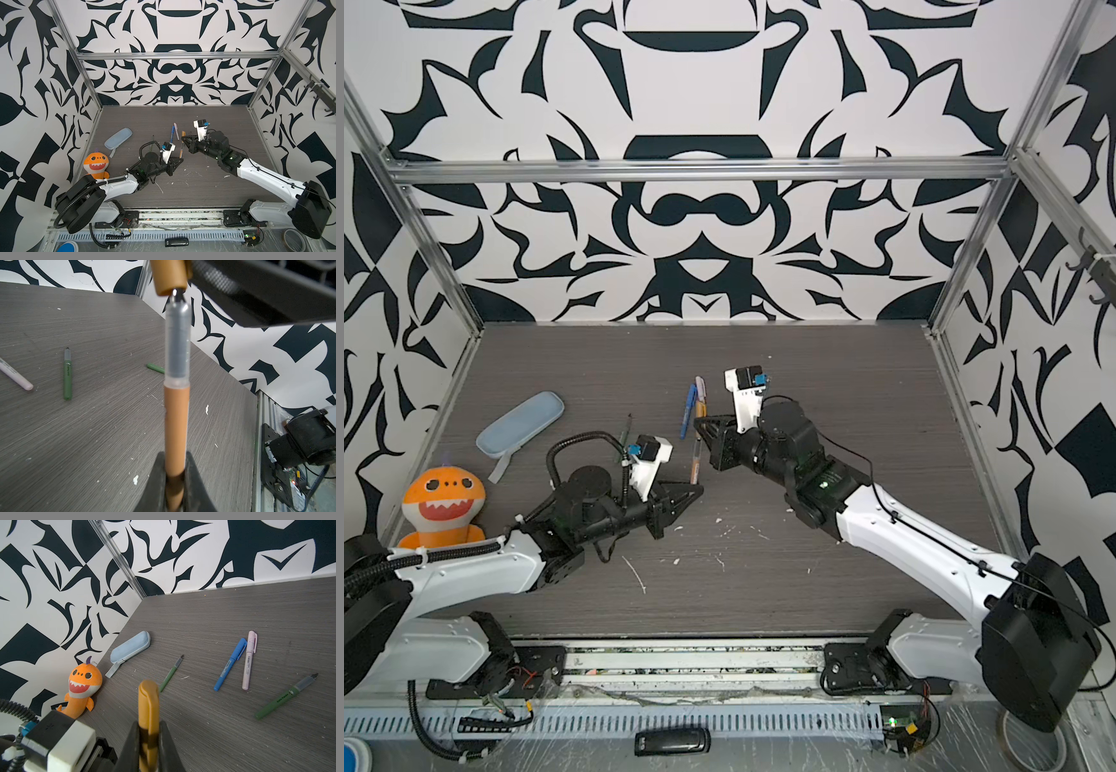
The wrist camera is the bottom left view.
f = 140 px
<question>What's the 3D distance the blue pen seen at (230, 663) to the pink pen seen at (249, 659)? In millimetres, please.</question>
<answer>38 millimeters</answer>
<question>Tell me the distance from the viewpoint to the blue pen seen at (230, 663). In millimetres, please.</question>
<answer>347 millimeters</answer>
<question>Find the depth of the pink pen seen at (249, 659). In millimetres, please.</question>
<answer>333 millimeters</answer>
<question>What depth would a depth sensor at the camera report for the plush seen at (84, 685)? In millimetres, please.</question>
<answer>455 millimeters</answer>
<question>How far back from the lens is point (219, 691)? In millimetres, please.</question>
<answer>331 millimeters</answer>
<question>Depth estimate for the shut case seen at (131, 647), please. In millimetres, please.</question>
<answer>514 millimeters</answer>
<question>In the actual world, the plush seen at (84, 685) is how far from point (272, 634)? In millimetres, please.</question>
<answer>558 millimeters</answer>
